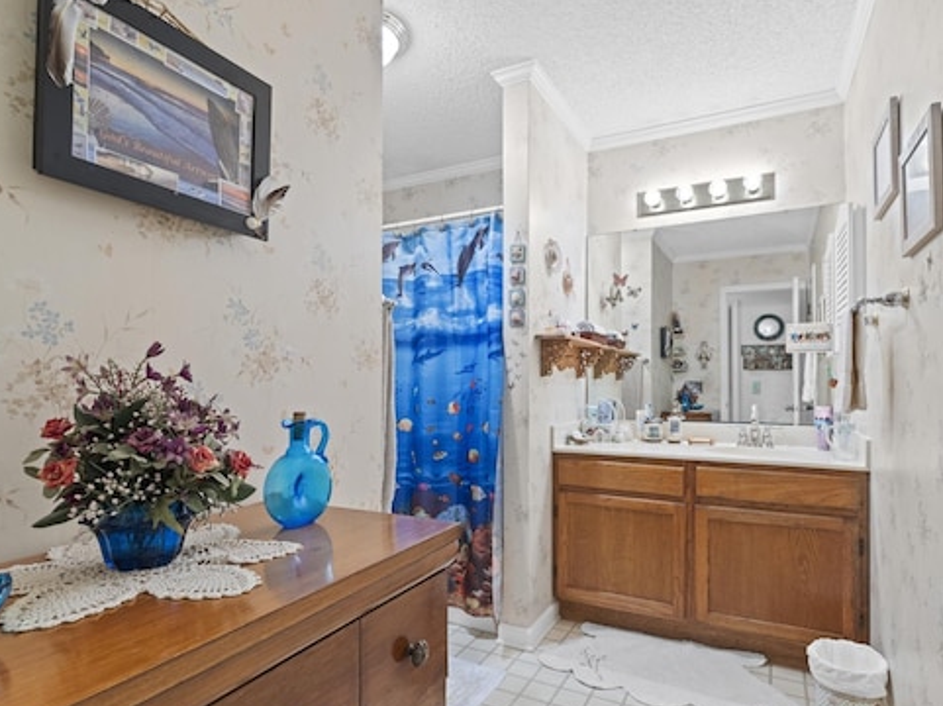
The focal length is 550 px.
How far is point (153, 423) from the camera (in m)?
0.682
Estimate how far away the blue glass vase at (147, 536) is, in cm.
69.7
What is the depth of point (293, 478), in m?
0.947
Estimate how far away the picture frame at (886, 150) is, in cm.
171.4
